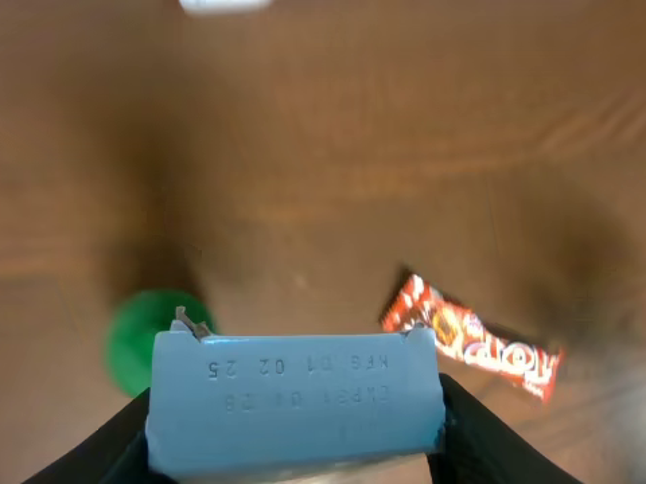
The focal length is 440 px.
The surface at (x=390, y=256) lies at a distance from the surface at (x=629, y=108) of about 0.363 m.
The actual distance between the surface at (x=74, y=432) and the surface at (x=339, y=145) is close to 0.304 m.
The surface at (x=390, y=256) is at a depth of 0.393 m.
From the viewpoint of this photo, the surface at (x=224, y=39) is 0.374 m away.
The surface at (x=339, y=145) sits 0.393 m from the camera.
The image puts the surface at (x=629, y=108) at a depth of 0.513 m.
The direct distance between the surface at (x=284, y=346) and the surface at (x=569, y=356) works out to 0.452 m.
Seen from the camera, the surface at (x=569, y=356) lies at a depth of 0.438 m.
